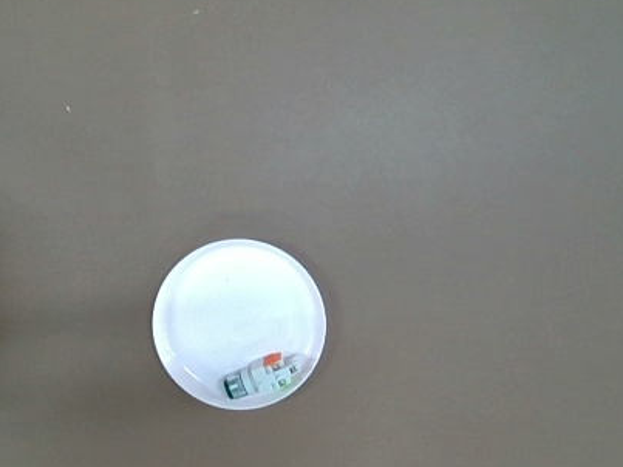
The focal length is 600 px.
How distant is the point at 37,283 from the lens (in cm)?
63.2

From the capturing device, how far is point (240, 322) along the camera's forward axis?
0.643 metres

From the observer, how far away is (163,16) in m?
0.625

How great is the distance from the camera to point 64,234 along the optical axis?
2.070ft

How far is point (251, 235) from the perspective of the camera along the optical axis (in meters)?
0.642

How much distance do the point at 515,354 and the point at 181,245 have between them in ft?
1.261

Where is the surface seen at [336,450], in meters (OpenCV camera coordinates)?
(0.027, 0.244, 0.658)

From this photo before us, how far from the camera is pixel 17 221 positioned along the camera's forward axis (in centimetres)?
62.7

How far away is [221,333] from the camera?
64.2cm

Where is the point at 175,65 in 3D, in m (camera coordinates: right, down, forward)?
(-0.143, -0.174, 0.629)

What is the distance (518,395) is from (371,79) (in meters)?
0.379

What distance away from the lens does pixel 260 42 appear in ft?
2.074

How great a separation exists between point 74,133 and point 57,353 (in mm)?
240

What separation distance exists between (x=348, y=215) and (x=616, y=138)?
293 millimetres

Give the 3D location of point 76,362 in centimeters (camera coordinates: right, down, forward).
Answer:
(-26.1, 14.3, 63.8)

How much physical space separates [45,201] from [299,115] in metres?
0.286

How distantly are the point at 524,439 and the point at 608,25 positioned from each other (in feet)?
1.478

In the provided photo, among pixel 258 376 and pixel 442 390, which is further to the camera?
pixel 442 390

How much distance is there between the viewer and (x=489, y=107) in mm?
648

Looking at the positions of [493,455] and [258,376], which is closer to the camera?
[258,376]
